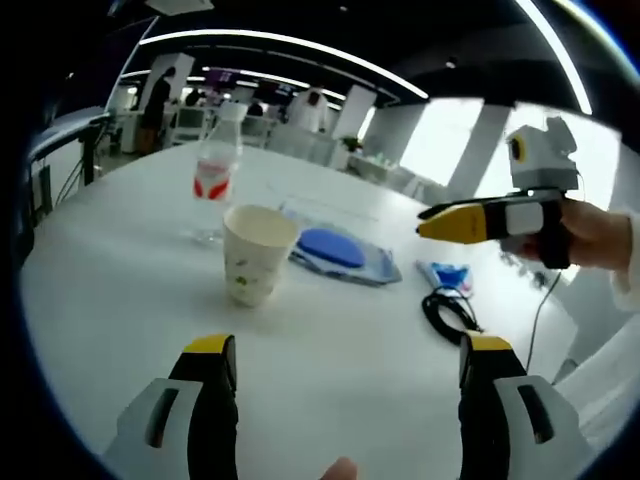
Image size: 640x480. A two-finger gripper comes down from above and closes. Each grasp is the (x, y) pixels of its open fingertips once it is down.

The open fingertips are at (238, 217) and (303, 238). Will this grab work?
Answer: No

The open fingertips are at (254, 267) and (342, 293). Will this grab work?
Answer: No

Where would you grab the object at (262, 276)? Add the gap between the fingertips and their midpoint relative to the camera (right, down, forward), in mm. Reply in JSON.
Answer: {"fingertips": [[211, 241], [301, 258]], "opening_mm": 90, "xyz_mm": [-79, 4, 187]}

